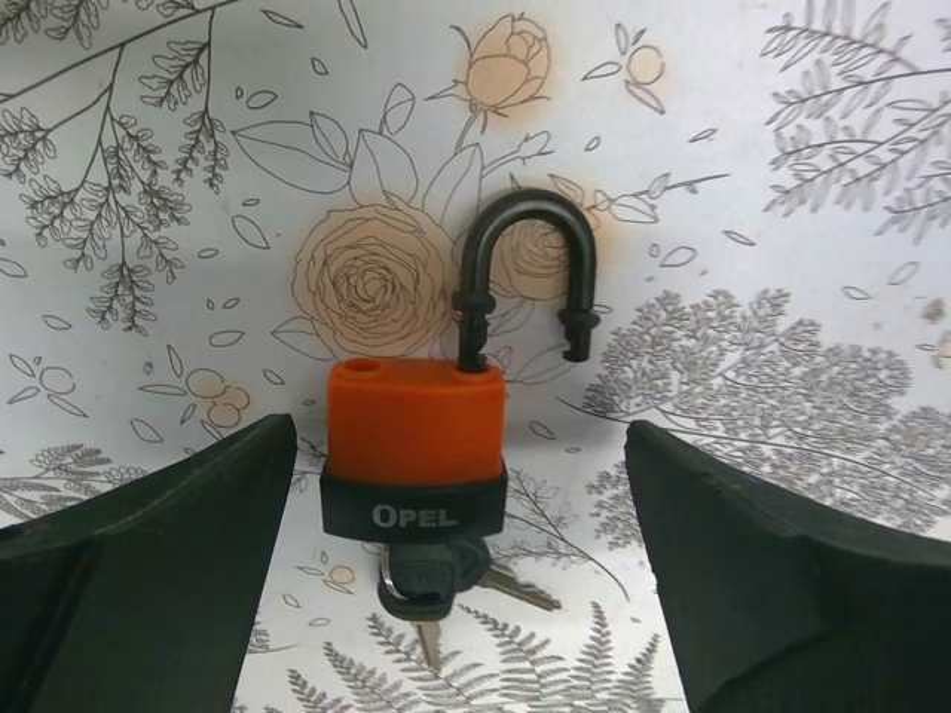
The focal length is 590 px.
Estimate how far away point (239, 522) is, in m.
0.117
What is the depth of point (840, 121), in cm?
13.0
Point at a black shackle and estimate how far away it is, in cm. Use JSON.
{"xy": [526, 204], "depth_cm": 12.7}
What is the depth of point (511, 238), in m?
0.138
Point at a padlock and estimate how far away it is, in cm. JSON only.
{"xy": [413, 468], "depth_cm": 13.7}
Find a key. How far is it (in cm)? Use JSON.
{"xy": [418, 587], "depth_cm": 16.0}
